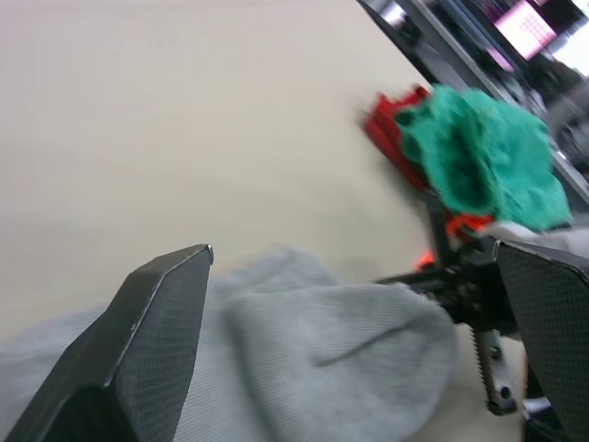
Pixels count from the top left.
- Along the camera's depth axis, how much farther is the spot at pixel (530, 148) than the spot at pixel (561, 254)?
- The spot at pixel (530, 148) is 372 mm farther back.
- distance from camera to the spot at pixel (475, 132)?
- 429 mm, roughly.
- Measure the straight-line distance from the spot at pixel (561, 254) to the spot at pixel (530, 148).
- approx 436 mm
- How far from the camera would you say the spot at pixel (282, 298) is?
- Somewhere near 197 mm.
- depth check: the spot at pixel (431, 305) beyond the spot at pixel (289, 328)? Yes or no?
- Yes.
- distance the spot at pixel (282, 298) and the spot at pixel (434, 309)
- The distance is about 84 mm.
